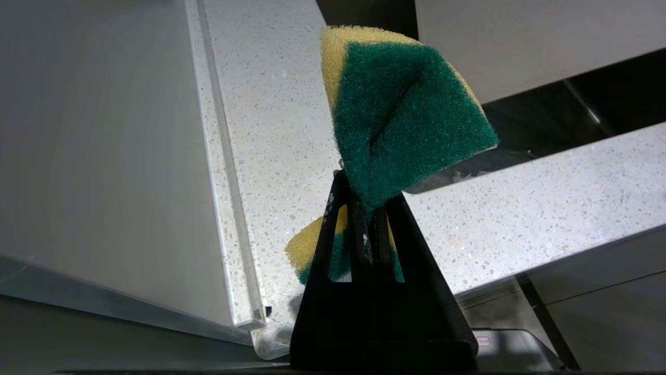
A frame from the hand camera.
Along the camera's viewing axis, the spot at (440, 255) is 30cm out.
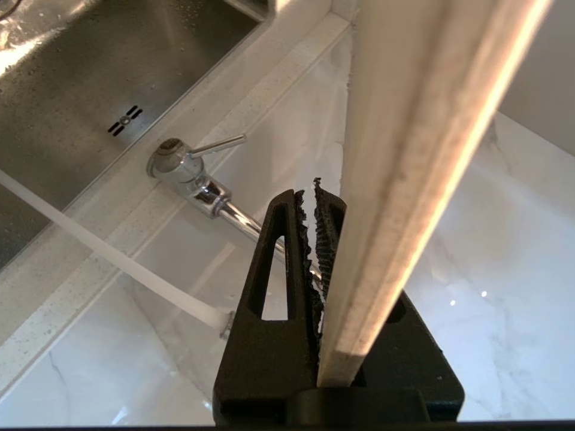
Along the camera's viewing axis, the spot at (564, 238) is 58cm out.
